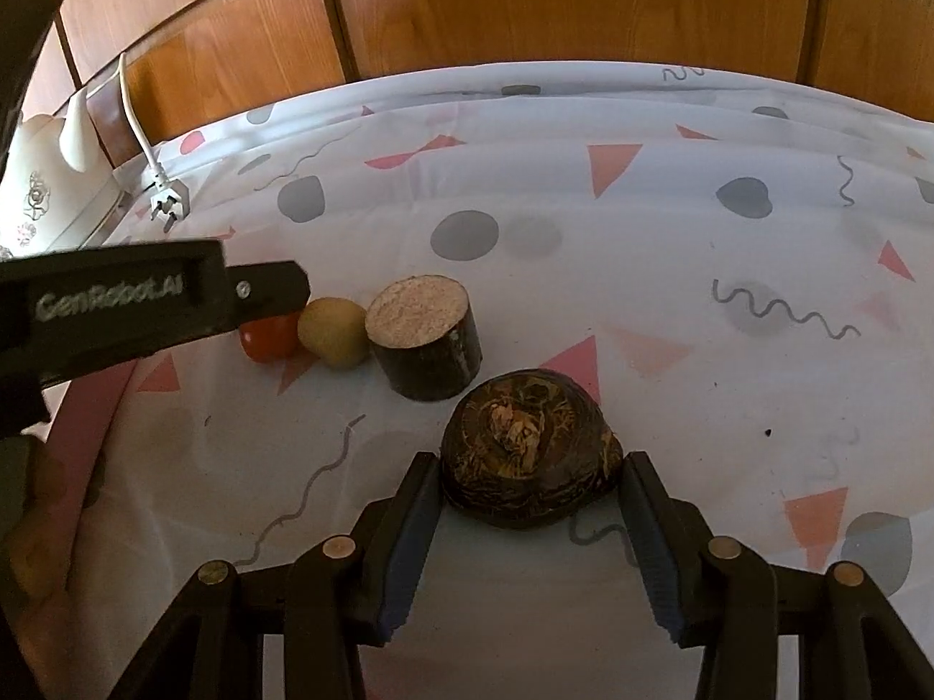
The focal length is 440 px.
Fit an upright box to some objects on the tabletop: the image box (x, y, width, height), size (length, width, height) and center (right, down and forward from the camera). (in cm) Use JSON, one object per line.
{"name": "brown yam piece", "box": [441, 369, 182, 159], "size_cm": [4.3, 3.8, 2.4], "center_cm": [1.5, 2.9, 11.2]}

